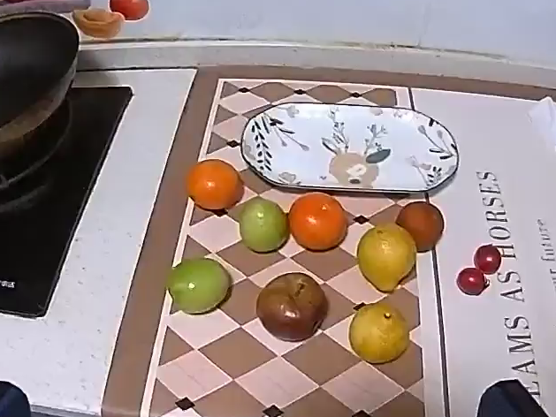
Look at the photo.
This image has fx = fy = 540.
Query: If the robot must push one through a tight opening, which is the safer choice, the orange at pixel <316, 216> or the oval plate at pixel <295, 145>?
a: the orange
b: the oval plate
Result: a
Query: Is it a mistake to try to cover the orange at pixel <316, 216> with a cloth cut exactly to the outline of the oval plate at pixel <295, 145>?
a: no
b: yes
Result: a
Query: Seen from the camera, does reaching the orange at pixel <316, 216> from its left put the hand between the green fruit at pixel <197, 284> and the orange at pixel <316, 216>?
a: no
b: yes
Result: b
